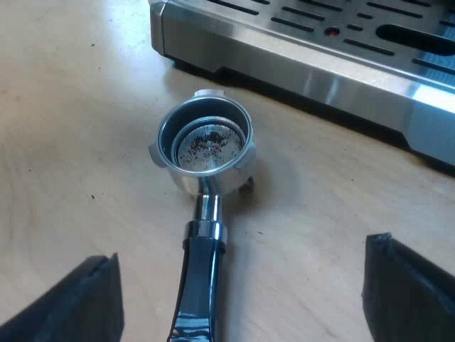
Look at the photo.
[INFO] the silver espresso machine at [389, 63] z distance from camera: 287mm
